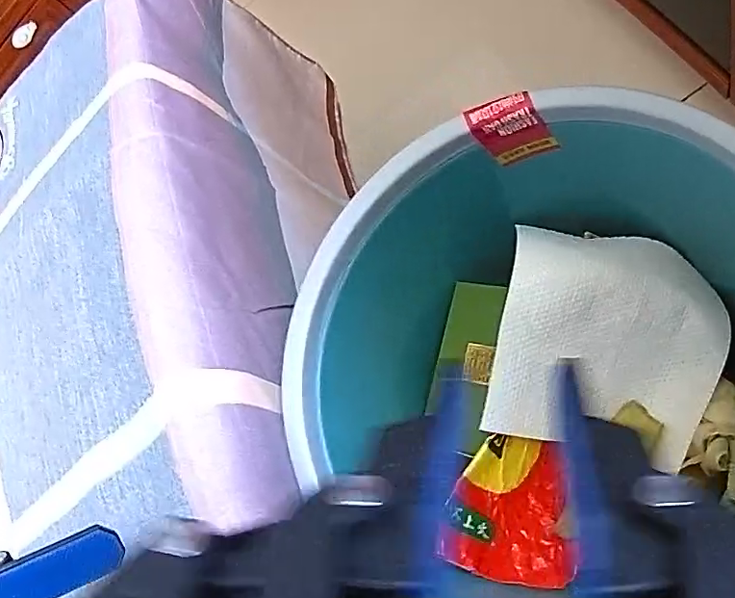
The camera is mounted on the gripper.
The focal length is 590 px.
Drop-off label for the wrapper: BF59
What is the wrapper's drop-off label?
BF59
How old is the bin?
The photo can't show how old the bin is.
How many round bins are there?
One
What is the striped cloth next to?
The round bin
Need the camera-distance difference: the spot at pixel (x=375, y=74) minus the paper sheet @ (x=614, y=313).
Approximately 607 millimetres.
